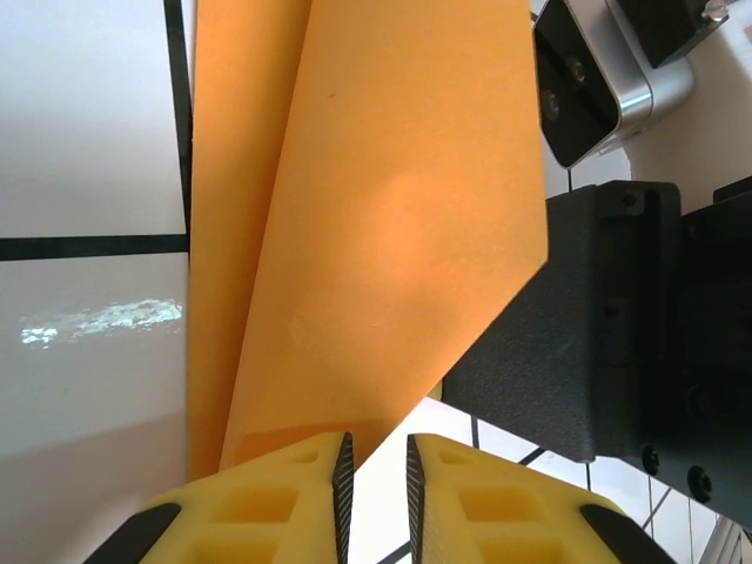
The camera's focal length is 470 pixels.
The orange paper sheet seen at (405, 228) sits 2 in from the gripper's fingertips.
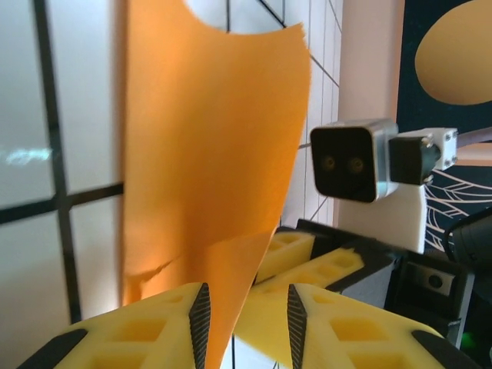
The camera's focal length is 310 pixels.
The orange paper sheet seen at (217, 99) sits 3 in from the gripper's fingertips.
